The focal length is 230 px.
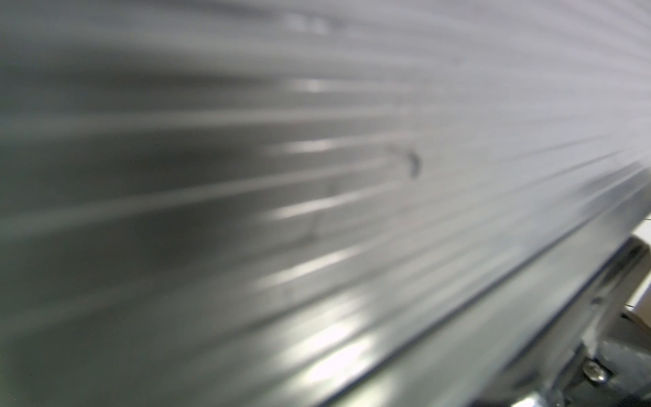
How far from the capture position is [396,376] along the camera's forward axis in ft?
0.27

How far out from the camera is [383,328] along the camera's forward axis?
0.15 m

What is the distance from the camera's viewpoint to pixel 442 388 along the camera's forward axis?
0.614ft

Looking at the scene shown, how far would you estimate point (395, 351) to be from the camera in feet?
0.25

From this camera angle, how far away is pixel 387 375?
0.15m
